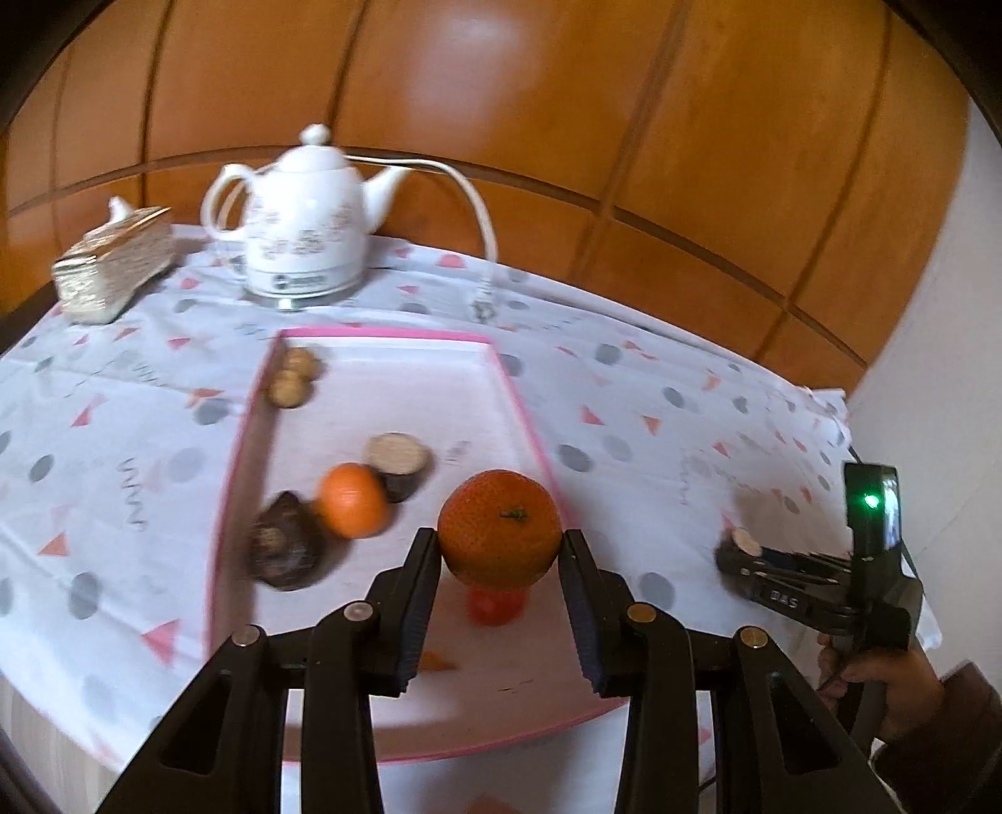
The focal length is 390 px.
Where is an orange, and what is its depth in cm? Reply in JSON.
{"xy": [499, 524], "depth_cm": 10.4}
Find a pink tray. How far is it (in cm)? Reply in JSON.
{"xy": [433, 386], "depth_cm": 31.0}
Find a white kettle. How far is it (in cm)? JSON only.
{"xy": [311, 216], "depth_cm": 29.8}
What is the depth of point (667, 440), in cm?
36.9
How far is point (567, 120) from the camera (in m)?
0.356
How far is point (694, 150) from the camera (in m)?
0.363
